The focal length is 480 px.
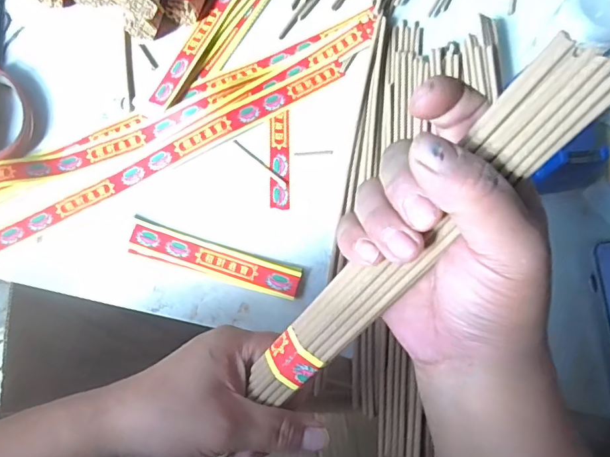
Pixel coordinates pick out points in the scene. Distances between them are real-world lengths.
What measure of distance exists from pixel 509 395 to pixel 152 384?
0.186m

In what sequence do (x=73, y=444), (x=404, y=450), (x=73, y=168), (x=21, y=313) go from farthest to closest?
1. (x=21, y=313)
2. (x=73, y=168)
3. (x=404, y=450)
4. (x=73, y=444)

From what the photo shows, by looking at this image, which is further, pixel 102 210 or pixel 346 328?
pixel 102 210

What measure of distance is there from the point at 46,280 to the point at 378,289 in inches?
11.43

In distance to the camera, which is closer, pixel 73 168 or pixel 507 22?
pixel 73 168

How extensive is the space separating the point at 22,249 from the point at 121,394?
0.201m

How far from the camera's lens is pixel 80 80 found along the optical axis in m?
0.429

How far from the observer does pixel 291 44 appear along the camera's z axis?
0.474 meters

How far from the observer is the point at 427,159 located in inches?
8.23

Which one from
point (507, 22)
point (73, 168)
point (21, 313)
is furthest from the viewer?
point (507, 22)

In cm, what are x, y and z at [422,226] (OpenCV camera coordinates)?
(4.8, 0.1, 22.2)

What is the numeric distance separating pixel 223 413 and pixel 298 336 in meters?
0.060

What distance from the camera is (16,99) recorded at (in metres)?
0.408

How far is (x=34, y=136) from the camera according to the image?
0.402 metres

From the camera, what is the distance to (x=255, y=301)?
39.7 cm

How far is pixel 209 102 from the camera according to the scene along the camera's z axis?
423 millimetres

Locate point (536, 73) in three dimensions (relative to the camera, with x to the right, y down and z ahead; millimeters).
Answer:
(88, -59, 219)

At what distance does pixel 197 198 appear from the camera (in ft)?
1.350

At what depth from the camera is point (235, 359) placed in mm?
277

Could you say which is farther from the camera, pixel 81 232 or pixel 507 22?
pixel 507 22

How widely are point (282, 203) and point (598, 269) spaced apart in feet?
0.860

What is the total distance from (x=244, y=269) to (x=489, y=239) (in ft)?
0.748

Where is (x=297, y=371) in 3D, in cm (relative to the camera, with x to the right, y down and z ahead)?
(-0.6, 8.2, 26.5)
